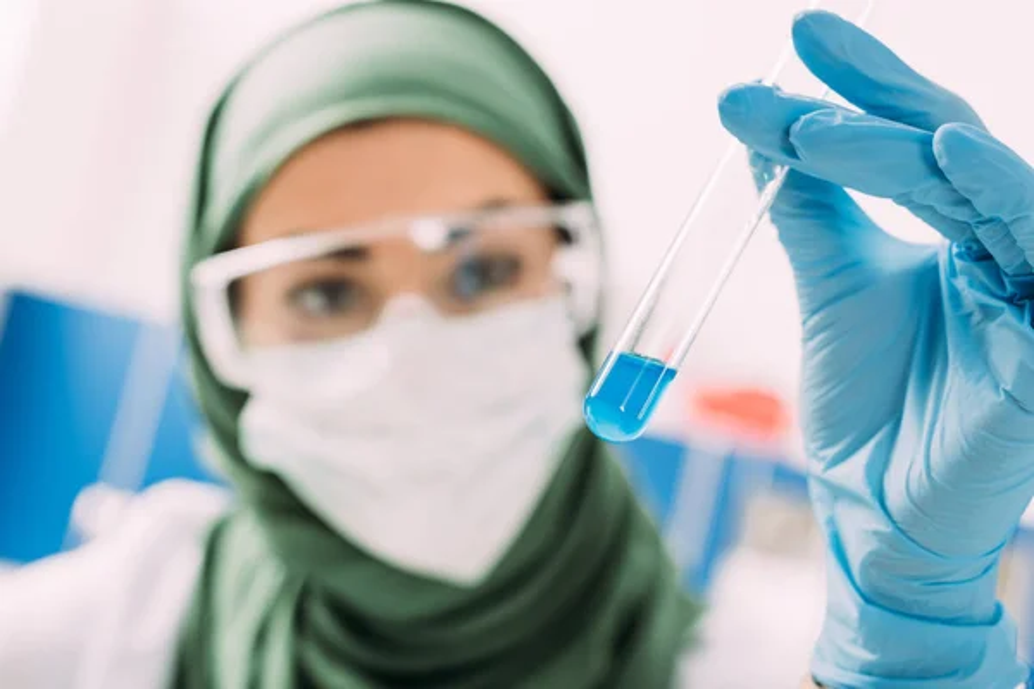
The camera is separated from the clear goggle lens at pixel <388, 274> by 53 cm.
From the lens, the blue liquid in test tube at pixel <626, 397> is about 35 cm away.
The distance from the camera to the white face mask at pixel <424, 431> is 53 cm.
